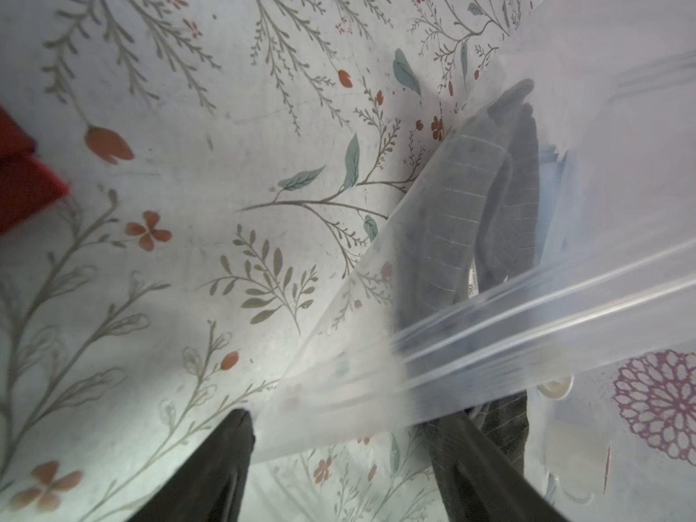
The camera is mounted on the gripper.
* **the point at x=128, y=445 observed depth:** 95 millimetres.
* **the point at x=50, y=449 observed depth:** 84 millimetres.
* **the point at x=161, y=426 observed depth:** 101 millimetres.
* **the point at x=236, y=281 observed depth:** 116 millimetres.
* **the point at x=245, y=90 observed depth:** 114 millimetres.
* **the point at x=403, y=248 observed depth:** 180 millimetres.
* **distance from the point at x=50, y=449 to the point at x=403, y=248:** 163 millimetres.
